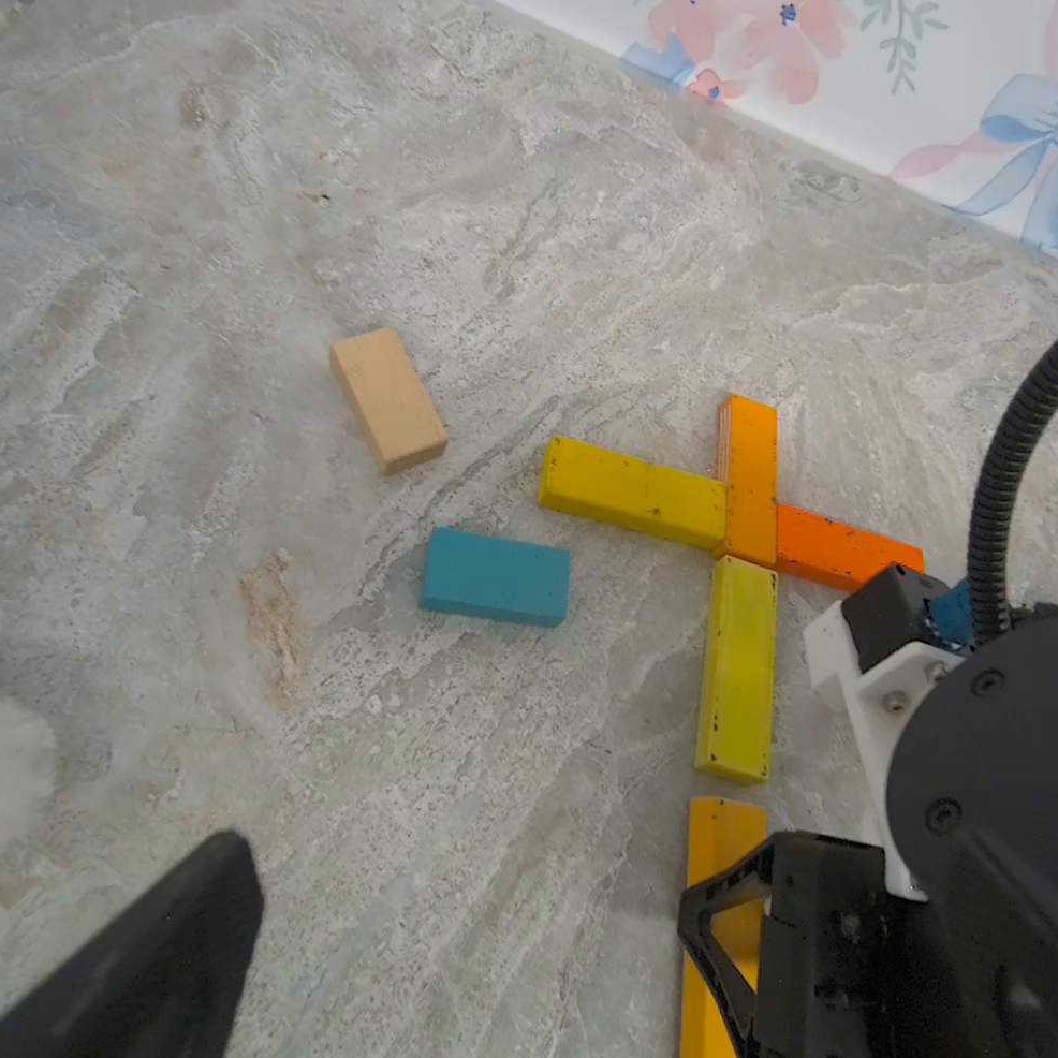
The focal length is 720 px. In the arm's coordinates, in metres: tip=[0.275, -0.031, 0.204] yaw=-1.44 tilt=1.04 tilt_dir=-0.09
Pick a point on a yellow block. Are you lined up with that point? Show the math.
Yellow block: pixel (617, 488)
Spot straight below the gripper: (416, 885)
Error right in the picture ≈ 0.069 m
Error up in the picture ≈ 0.148 m
Picture right, in the arm's axes = (cos(yaw), sin(yaw)) = (cos(-1.44), sin(-1.44)) = (0.130, -0.991)
Picture up, in the arm's axes = (-sin(yaw), cos(yaw)) = (0.991, 0.130)
Move = error right · picture right + error up · picture up = 0.069 · (0.130, -0.991) + 0.148 · (0.991, 0.130) = (0.156, -0.049) m
Target = tip + move = (0.275, -0.031) + (0.156, -0.049) = (0.431, -0.080) m
Length of the move = √(0.156² + (-0.049)²) = 0.164 m
Lined up (within 0.02 m)? 0.164 ≥ 0.02, so no
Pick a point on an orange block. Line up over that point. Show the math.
Orange block: pixel (746, 467)
Spot straight below the gripper: (416, 885)
Error right in the picture ≈ 0.139 m
Error up in the picture ≈ 0.171 m
Picture right, in the arm's axes = (cos(yaw), sin(yaw)) = (cos(-1.44), sin(-1.44)) = (0.130, -0.991)
Picture up, in the arm's axes = (-sin(yaw), cos(yaw)) = (0.991, 0.130)
Move = error right · picture right + error up · picture up = 0.139 · (0.130, -0.991) + 0.171 · (0.991, 0.130) = (0.188, -0.116) m
Target = tip + move = (0.275, -0.031) + (0.188, -0.116) = (0.463, -0.147) m
Length of the move = √(0.188² + (-0.116)²) = 0.221 m
Already lined up (within 0.02 m)? 0.221 ≥ 0.02, so no
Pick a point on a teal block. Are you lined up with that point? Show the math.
Teal block: pixel (496, 578)
Spot straight below the gripper: (416, 885)
Error right in the picture ≈ 0.016 m
Error up in the picture ≈ 0.101 m
Picture right, in the arm's axes = (cos(yaw), sin(yaw)) = (cos(-1.44), sin(-1.44)) = (0.130, -0.991)
Picture up, in the arm's axes = (-sin(yaw), cos(yaw)) = (0.991, 0.130)
Move = error right · picture right + error up · picture up = 0.016 · (0.130, -0.991) + 0.101 · (0.991, 0.130) = (0.102, -0.003) m
Target = tip + move = (0.275, -0.031) + (0.102, -0.003) = (0.377, -0.034) m
Length of the move = √(0.102² + (-0.003)²) = 0.102 m
Lined up (within 0.02 m)? 0.102 ≥ 0.02, so no
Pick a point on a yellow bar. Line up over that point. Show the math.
Yellow bar: pixel (724, 828)
Spot straight below the gripper: (416, 885)
Error right in the picture ≈ 0.112 m
Error up in the picture ≈ 0.019 m
Picture right, in the arm's axes = (cos(yaw), sin(yaw)) = (cos(-1.44), sin(-1.44)) = (0.130, -0.991)
Picture up, in the arm's axes = (-sin(yaw), cos(yaw)) = (0.991, 0.130)
Move = error right · picture right + error up · picture up = 0.112 · (0.130, -0.991) + 0.019 · (0.991, 0.130) = (0.033, -0.109) m
Target = tip + move = (0.275, -0.031) + (0.033, -0.109) = (0.308, -0.140) m
Length of the move = √(0.033² + (-0.109)²) = 0.114 m
Already lined up (within 0.02 m)? 0.114 ≥ 0.02, so no
